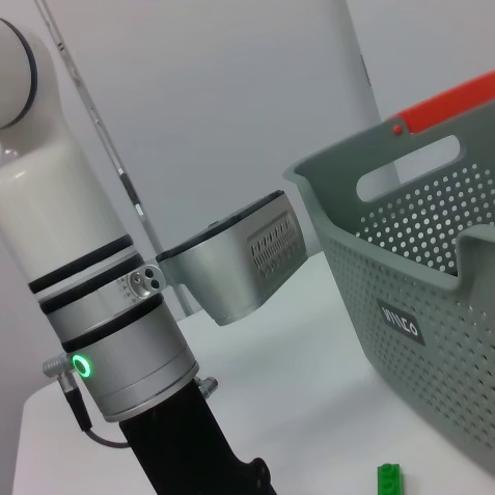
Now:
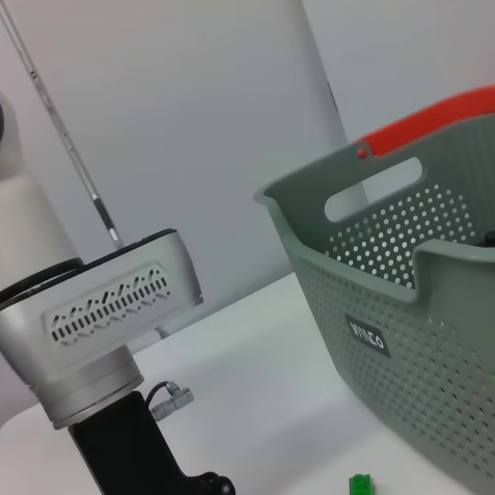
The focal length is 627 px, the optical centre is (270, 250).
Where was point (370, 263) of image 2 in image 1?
[403, 244]
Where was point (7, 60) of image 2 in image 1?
[35, 31]
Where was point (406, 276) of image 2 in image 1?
[439, 259]
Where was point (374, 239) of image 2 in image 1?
[407, 220]
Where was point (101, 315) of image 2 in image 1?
moved
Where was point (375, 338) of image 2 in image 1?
[408, 325]
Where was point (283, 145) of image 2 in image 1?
[314, 121]
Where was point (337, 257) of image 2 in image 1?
[368, 239]
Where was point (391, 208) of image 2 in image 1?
[426, 188]
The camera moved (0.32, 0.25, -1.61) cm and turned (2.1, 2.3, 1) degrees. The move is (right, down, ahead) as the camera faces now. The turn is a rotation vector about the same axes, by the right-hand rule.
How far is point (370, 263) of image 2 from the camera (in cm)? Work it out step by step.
In image 1: (403, 244)
Lens distortion: small
Without the rotation = (403, 244) rotated by (-2.1, -2.3, -1) degrees = (377, 265)
Shift in x = 377 - 370 = 7 px, too small to triangulate
Depth: about 62.2 cm
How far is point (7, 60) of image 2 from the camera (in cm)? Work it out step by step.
In image 1: (35, 31)
Lens distortion: small
Without the rotation = (35, 31) rotated by (-2.1, -2.3, -1) degrees = (5, 58)
Shift in x = 5 - 7 = -2 px, too small to triangulate
Depth: about 72.1 cm
